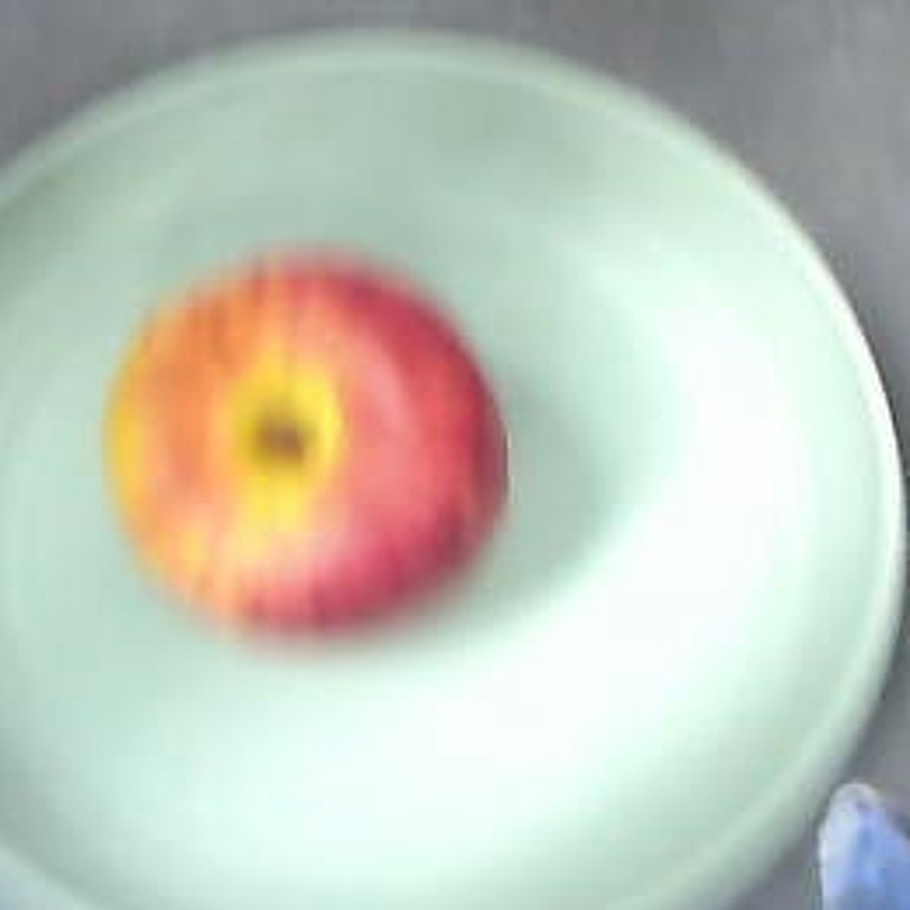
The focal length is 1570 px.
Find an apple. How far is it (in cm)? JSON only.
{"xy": [306, 428], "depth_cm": 27.2}
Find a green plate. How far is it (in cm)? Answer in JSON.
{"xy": [435, 820], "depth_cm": 29.6}
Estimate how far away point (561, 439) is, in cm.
32.2
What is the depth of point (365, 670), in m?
0.309
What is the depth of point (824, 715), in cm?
28.2
